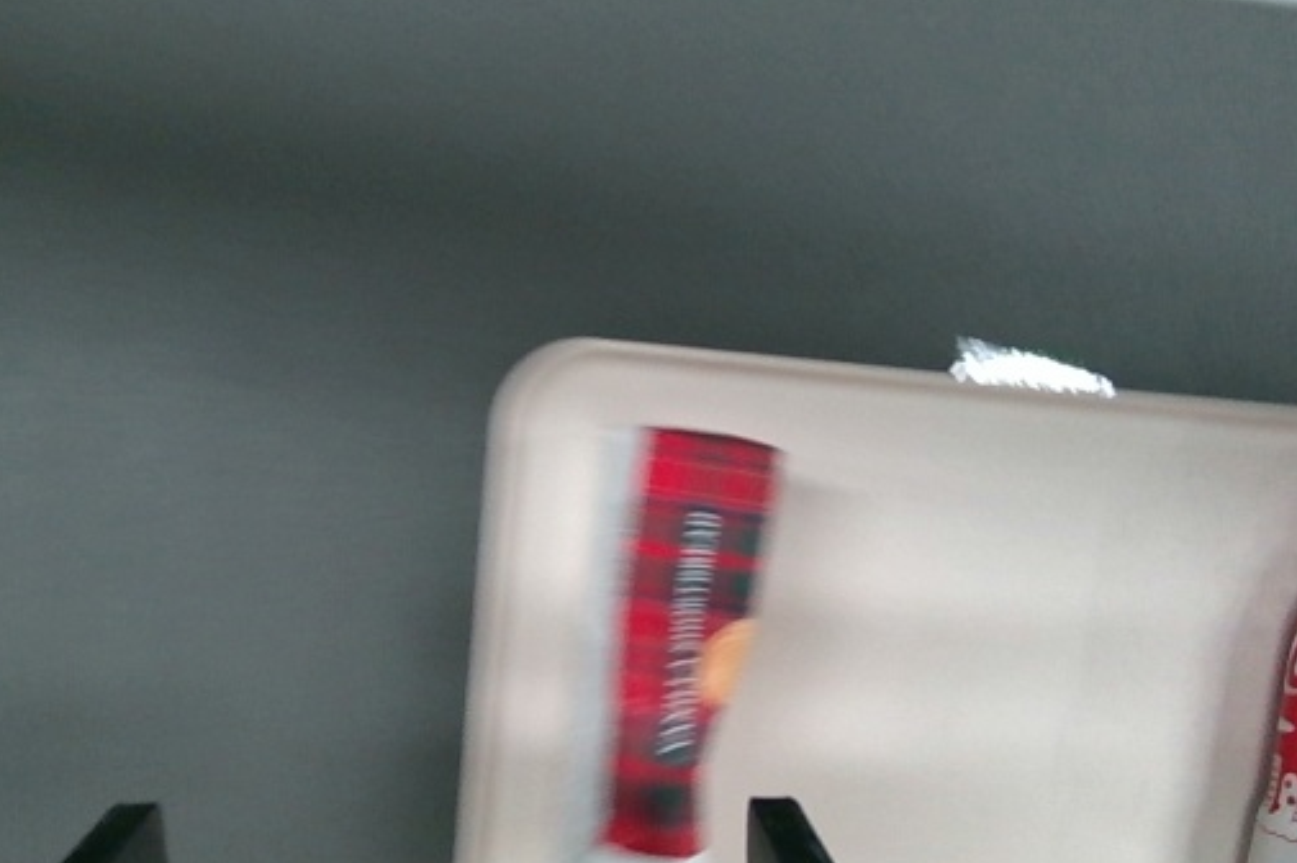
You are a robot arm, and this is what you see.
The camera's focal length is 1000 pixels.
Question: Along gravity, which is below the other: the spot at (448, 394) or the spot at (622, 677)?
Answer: the spot at (448, 394)

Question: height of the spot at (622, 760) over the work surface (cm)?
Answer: 9.8 cm

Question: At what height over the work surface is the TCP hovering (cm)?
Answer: 20.8 cm

